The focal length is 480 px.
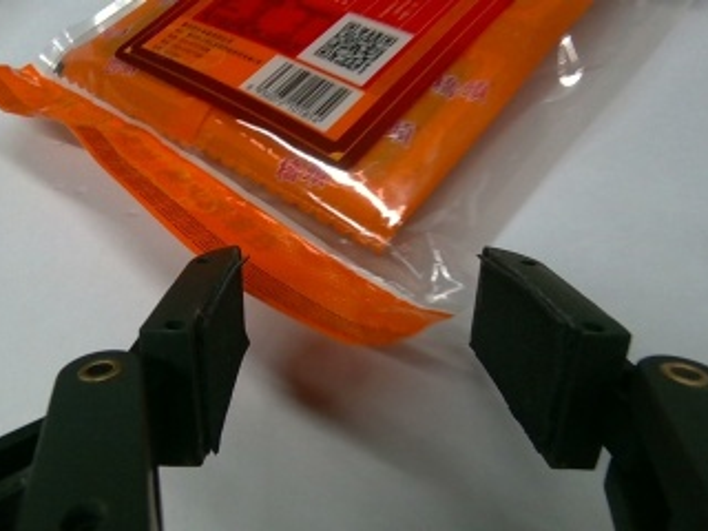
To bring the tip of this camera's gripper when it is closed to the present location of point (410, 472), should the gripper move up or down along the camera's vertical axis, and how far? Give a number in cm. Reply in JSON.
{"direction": "down", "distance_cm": 3.7}

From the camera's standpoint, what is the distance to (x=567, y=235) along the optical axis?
0.130m

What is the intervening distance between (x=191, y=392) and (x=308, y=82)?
99 millimetres

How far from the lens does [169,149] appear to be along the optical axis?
5.42 inches

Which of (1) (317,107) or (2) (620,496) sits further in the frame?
(1) (317,107)

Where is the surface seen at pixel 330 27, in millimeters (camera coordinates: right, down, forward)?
(-7, -74, 149)

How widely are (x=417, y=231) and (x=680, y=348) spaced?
66 millimetres

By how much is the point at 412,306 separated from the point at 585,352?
0.036 m

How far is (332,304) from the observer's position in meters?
0.100

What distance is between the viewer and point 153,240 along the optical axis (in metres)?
0.146

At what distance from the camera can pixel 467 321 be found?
0.115 m

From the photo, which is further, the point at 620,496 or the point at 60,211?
the point at 60,211

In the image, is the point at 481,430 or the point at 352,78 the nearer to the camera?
the point at 481,430

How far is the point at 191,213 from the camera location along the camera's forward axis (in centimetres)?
12.3

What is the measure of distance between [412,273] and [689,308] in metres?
0.064

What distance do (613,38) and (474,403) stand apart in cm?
13.3

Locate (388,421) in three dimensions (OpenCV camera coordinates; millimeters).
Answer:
(8, 36, 112)

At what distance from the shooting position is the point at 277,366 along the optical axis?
12.1 cm

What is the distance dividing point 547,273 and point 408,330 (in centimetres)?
3.2

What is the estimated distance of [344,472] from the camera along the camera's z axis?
0.107 meters

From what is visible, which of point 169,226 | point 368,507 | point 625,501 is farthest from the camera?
point 169,226

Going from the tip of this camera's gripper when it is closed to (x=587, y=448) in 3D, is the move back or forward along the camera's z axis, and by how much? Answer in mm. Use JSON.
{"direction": "back", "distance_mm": 35}

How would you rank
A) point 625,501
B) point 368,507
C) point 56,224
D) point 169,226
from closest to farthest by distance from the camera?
point 625,501 → point 368,507 → point 169,226 → point 56,224

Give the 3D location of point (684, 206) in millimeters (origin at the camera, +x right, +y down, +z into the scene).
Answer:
(85, -15, 131)

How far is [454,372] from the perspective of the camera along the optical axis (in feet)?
0.381

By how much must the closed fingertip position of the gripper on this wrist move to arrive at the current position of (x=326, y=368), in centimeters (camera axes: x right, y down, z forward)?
(-0.7, 1.7, 0.7)

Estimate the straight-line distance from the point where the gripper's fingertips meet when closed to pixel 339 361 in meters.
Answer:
0.017
